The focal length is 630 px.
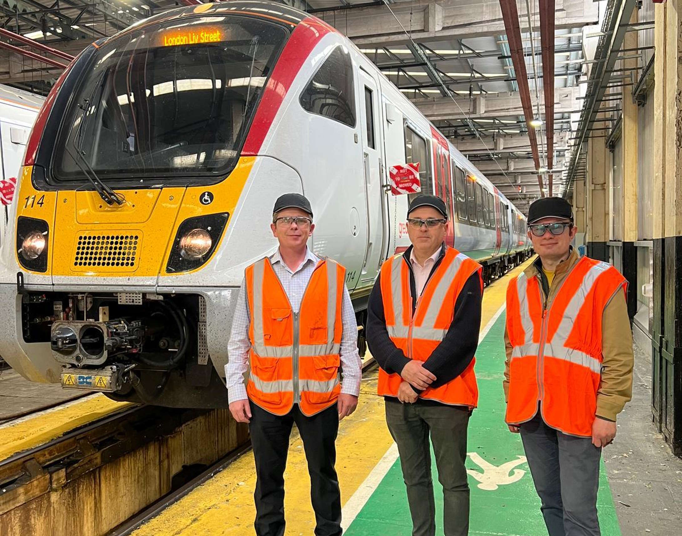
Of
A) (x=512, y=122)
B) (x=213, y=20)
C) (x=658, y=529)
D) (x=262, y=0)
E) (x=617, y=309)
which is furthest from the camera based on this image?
(x=512, y=122)

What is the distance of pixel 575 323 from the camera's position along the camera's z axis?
2562 mm

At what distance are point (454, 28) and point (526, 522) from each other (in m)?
10.0

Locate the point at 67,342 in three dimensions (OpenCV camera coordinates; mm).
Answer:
(-1622, 441, 3725)

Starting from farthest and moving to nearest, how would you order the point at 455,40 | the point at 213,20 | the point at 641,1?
the point at 455,40 → the point at 641,1 → the point at 213,20

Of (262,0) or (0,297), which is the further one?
(262,0)

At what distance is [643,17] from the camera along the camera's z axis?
31.9 ft

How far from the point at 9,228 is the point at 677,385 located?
4762 millimetres

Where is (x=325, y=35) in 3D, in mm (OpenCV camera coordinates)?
(-112, -1688, 4562)

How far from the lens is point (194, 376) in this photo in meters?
4.08

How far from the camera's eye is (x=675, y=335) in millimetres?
4574

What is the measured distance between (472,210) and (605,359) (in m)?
11.0

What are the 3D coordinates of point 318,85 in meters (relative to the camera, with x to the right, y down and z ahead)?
(-0.16, -1.27, 4.40)

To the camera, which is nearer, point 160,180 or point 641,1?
point 160,180

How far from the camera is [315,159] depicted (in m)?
4.22

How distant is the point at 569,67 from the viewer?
16.4 meters

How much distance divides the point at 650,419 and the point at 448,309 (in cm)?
357

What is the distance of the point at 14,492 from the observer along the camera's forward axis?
409 cm

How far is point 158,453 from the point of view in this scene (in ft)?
17.9

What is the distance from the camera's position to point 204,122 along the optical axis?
4.11 meters

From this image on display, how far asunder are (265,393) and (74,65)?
318cm

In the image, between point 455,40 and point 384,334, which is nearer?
point 384,334

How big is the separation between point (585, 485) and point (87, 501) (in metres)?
3.77
